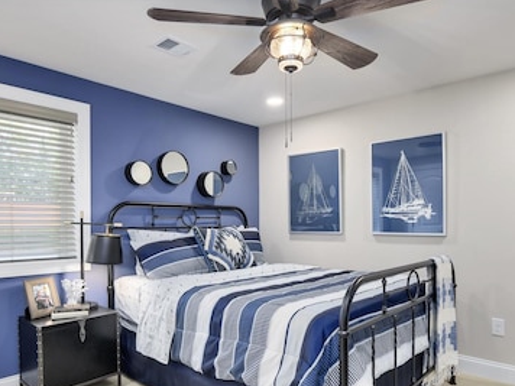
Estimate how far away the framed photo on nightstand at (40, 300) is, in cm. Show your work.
Opposite edges: (38, 277), (46, 317)
True size ≈ 29.9 cm
Size in pixels = √((46 − 38)² + (317 − 277)²) = 41 px
Focal length ≈ 400 px
Distance = focal length × true size ÷ size in pixels = 400 × 29.9 ÷ 41 = 291.7 cm
